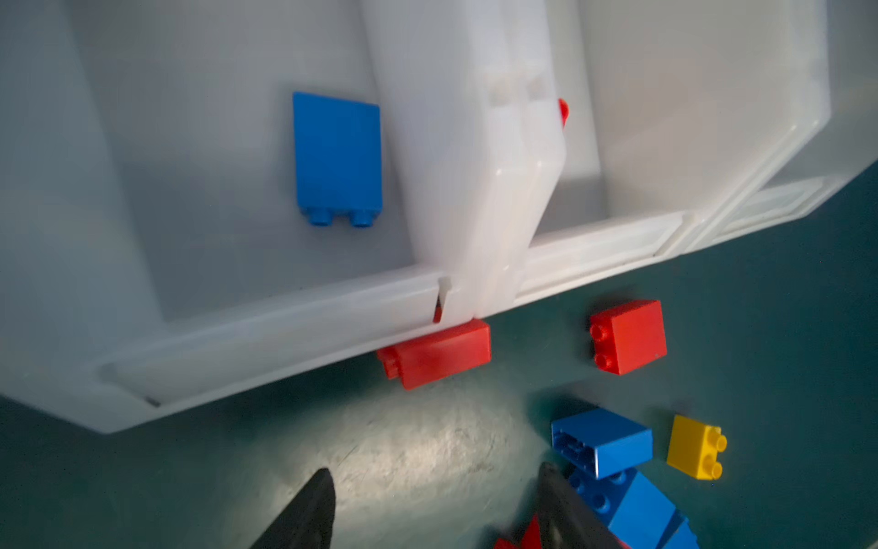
Q: Suppose scene points in front of the lens get negative z values. Which object's z is the minimum of the two, the yellow brick at pixel [699, 441] or the blue brick at pixel [336, 126]?
A: The yellow brick.
Q: If the camera faces along -z, as in OpenGL, which would have the smaller z coordinate, the blue brick at pixel [336, 126] or the yellow brick at pixel [699, 441]?
A: The yellow brick.
Q: If the photo were rotated 180 degrees, which side of the yellow brick at pixel [699, 441] would the blue brick at pixel [336, 126] be on, right or left?
A: Right.
Q: Suppose the blue brick at pixel [336, 126] gets packed so it sits right over the yellow brick at pixel [699, 441]. In the photo, does the blue brick at pixel [336, 126] move left or right?
A: Right.
